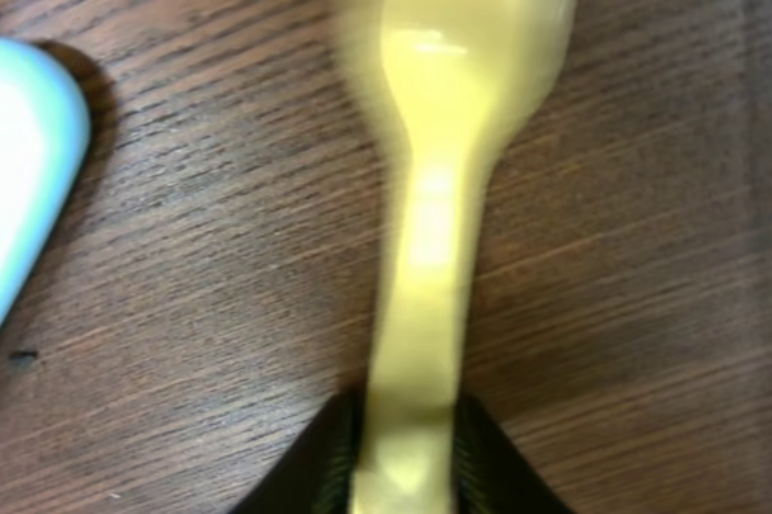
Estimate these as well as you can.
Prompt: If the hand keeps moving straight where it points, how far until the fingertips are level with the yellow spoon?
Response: 1.0 cm

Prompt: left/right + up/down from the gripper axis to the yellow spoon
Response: right: 0.8 cm; up: 6.8 cm

